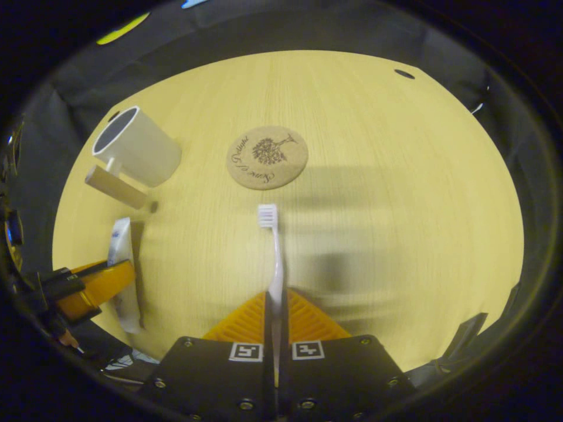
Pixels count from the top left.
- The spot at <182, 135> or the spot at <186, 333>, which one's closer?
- the spot at <186, 333>
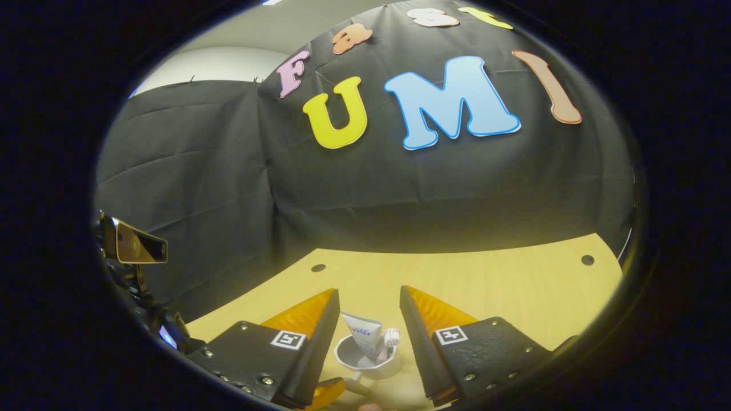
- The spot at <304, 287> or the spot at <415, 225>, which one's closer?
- the spot at <304, 287>
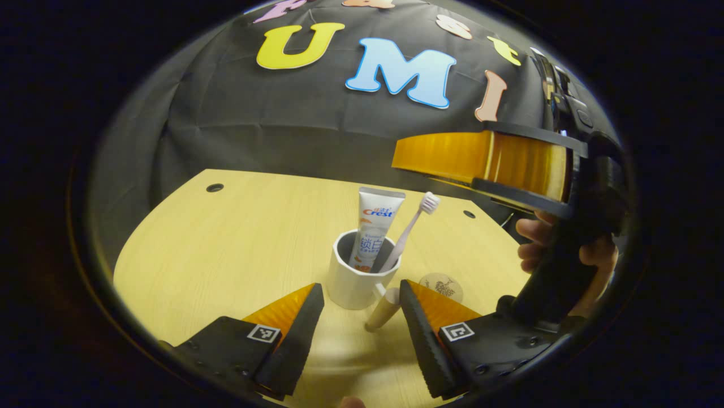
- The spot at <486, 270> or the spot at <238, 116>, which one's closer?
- the spot at <486, 270>
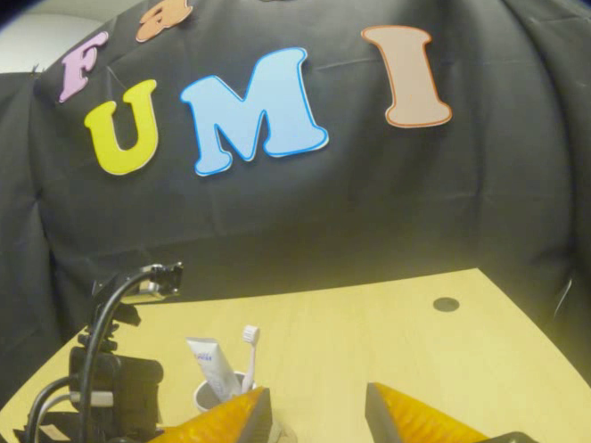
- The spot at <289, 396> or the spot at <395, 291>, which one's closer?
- the spot at <289, 396>
